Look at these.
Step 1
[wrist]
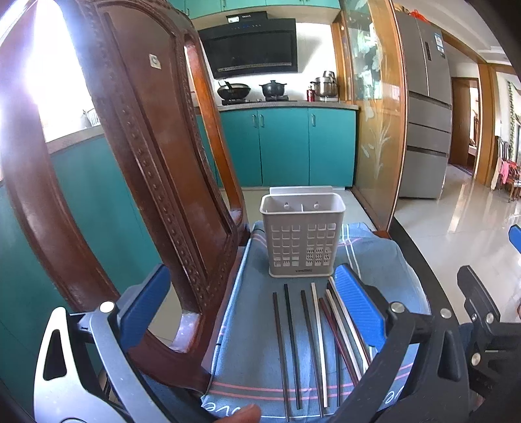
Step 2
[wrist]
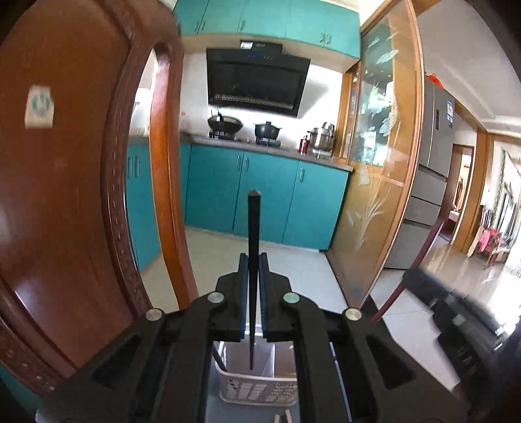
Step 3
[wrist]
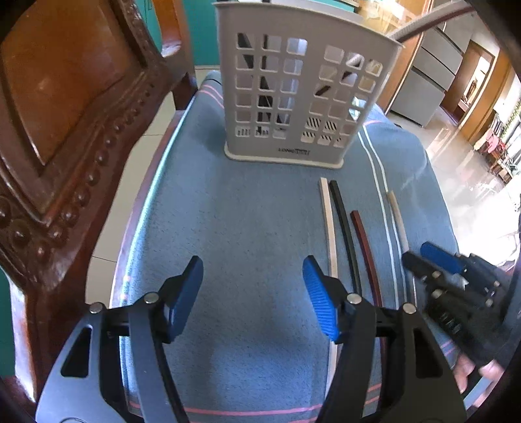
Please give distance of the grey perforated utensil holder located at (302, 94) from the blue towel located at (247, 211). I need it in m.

0.122 m

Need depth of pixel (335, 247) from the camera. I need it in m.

0.172 m

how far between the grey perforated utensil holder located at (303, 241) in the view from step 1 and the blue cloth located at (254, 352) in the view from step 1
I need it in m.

0.208 m

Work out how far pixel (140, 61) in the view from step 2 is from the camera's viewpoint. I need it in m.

0.131 m

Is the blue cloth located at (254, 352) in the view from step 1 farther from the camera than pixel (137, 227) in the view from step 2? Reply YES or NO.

NO

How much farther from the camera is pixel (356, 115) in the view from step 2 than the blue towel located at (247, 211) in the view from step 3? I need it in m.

1.253 m

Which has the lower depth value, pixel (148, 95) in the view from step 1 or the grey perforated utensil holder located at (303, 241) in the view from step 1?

pixel (148, 95) in the view from step 1

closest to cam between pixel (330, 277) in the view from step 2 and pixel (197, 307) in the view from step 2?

pixel (197, 307) in the view from step 2

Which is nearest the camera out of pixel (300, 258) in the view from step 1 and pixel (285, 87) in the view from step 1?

pixel (300, 258) in the view from step 1

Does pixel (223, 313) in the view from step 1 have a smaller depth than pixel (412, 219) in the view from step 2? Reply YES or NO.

YES

